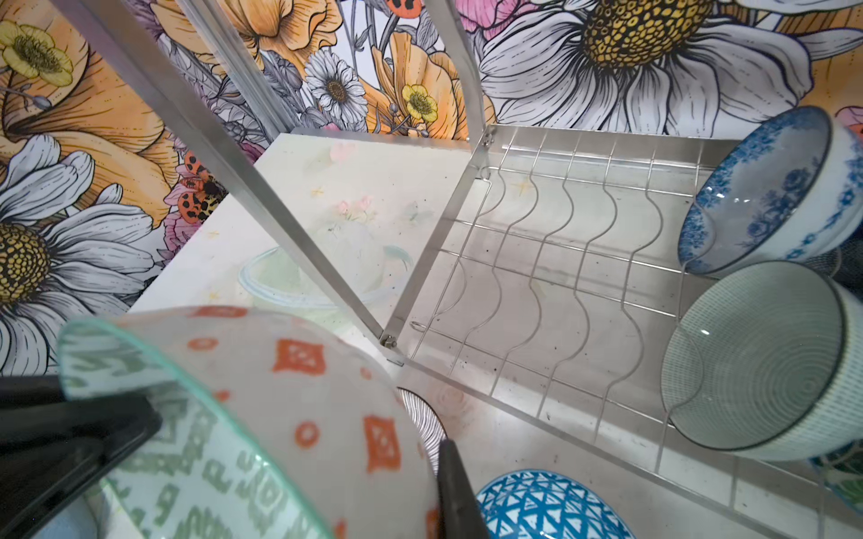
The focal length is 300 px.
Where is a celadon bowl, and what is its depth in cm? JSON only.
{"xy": [762, 365], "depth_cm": 18.3}
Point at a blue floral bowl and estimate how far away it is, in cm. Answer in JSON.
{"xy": [777, 206], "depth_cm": 24.3}
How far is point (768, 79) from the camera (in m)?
0.288
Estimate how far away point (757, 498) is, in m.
0.183
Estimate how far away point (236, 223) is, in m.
0.525
